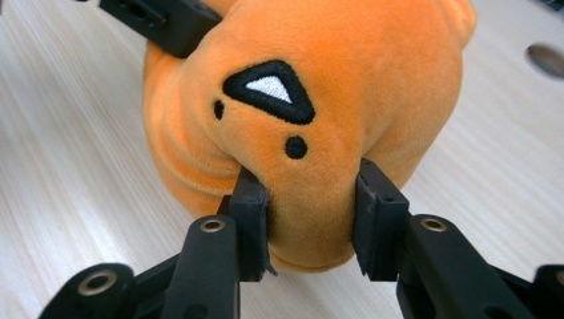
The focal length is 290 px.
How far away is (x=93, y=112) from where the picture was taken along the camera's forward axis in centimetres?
20.2

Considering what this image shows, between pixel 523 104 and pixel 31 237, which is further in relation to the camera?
pixel 523 104

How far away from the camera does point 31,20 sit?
0.234 m

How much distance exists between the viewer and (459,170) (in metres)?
0.215

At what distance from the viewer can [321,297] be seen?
0.164m

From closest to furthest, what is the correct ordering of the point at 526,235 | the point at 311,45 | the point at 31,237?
the point at 311,45 → the point at 31,237 → the point at 526,235

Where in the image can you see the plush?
(313, 100)

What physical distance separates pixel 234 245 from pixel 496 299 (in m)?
0.048

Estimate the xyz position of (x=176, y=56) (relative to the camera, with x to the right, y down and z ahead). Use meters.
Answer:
(-0.044, -0.043, 0.122)

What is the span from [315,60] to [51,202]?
18.2cm

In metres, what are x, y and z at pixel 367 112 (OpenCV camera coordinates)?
(0.024, -0.013, 0.080)

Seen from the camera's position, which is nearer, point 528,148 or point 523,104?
point 528,148

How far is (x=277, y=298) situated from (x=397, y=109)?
0.124 meters

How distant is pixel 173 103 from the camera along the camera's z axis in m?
0.108

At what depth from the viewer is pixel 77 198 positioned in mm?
173

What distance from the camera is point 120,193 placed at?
6.97 inches

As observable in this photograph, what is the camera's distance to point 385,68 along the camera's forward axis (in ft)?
0.255

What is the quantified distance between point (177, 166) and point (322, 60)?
7.4 centimetres
